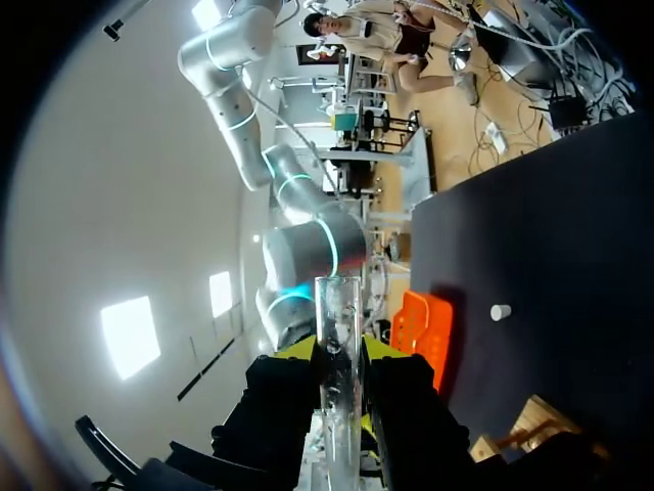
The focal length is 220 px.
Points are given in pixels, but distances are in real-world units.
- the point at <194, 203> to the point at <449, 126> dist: 287 centimeters
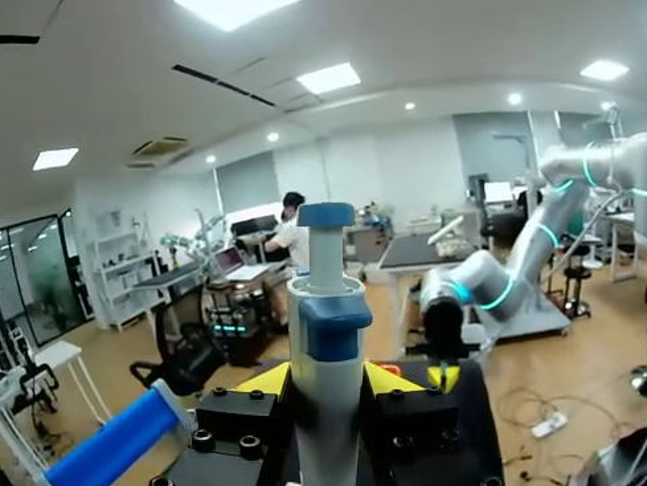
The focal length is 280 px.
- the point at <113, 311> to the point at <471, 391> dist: 471 centimeters
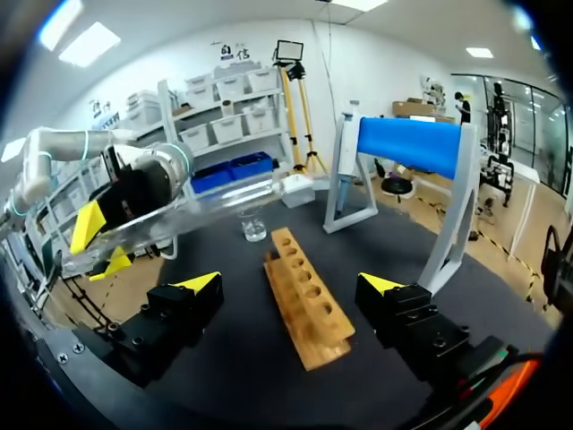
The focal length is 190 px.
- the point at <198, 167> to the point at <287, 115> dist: 130 centimeters
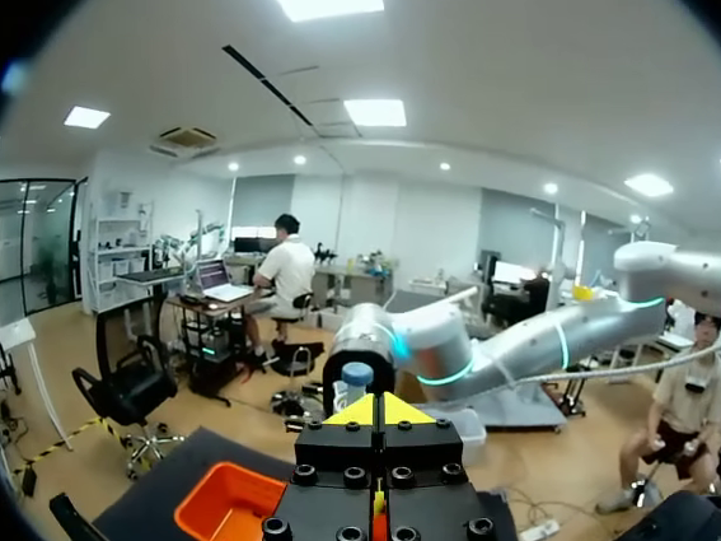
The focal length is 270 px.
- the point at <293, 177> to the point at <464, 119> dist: 385 centimeters
